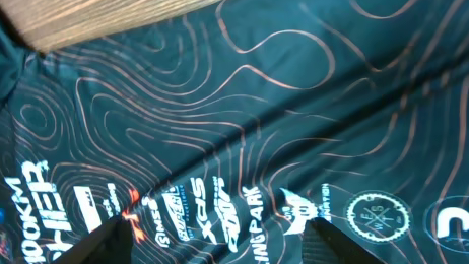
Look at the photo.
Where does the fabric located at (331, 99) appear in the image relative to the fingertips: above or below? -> The fabric located at (331, 99) appears above the fingertips in the image.
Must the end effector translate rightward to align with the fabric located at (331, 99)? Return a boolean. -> True
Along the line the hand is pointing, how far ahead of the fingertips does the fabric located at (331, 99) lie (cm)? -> Still 14.3 centimetres.
